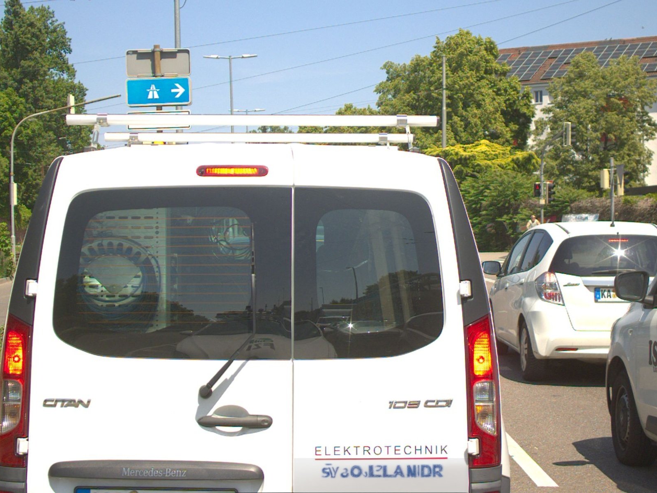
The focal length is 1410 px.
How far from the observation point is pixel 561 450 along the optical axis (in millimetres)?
9476

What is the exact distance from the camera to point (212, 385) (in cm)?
438

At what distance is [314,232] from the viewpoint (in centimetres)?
455

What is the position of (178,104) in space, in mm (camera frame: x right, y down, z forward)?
(-2808, -2638, 26250)

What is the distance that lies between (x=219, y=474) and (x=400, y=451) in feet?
1.89

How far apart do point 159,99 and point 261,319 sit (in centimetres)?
2223

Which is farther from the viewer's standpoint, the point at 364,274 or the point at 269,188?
the point at 364,274

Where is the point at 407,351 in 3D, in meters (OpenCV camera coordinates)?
(0.25, 0.33, 4.47)

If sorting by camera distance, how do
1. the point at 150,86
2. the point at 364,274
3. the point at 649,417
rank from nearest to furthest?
the point at 364,274, the point at 649,417, the point at 150,86

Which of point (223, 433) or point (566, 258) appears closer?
point (223, 433)

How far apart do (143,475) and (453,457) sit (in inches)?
38.8

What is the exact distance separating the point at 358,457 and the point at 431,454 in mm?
231

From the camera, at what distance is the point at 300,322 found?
4.44 meters

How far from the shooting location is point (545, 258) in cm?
1369

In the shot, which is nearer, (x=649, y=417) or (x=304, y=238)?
(x=304, y=238)

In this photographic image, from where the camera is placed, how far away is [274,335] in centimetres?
438

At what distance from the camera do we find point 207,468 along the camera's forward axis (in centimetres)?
443

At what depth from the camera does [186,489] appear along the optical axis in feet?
14.4

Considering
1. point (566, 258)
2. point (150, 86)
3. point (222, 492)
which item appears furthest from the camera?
point (150, 86)

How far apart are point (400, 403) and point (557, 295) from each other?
8701 mm

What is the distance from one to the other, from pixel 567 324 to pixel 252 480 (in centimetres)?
875

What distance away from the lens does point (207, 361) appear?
4.40 metres

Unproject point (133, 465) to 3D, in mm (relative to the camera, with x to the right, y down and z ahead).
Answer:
(-618, 689, 4453)
